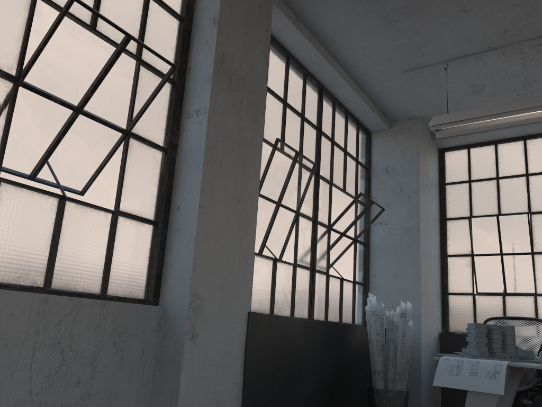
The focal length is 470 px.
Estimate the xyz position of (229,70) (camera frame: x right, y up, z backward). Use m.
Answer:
(-0.26, 0.93, -2.98)

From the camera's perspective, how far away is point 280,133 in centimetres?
394

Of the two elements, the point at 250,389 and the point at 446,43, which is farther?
the point at 446,43

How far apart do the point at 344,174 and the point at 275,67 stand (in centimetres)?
148

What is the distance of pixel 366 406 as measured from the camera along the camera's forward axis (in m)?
4.26

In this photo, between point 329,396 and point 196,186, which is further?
point 329,396

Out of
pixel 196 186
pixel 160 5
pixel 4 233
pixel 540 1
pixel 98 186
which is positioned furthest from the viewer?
pixel 98 186

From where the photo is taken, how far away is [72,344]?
213cm

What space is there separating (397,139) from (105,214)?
387cm

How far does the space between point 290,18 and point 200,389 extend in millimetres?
2806

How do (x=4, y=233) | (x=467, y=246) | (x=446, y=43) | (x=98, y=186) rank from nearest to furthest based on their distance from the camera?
1. (x=4, y=233)
2. (x=446, y=43)
3. (x=467, y=246)
4. (x=98, y=186)

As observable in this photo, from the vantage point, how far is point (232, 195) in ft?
9.55

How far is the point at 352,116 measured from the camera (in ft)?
17.0

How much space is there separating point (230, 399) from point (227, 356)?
0.25 metres

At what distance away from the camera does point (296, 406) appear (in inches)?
130

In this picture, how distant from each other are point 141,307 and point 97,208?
0.56 meters

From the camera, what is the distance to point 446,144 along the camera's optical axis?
580 centimetres

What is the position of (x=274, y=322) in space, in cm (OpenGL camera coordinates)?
(2, -71, -316)

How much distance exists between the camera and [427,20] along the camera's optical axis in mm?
3728

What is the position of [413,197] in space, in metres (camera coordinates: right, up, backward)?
(1.56, 0.21, -5.14)

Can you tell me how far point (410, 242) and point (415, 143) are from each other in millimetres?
1129

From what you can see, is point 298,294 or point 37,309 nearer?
point 37,309

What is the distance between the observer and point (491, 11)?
3578 millimetres
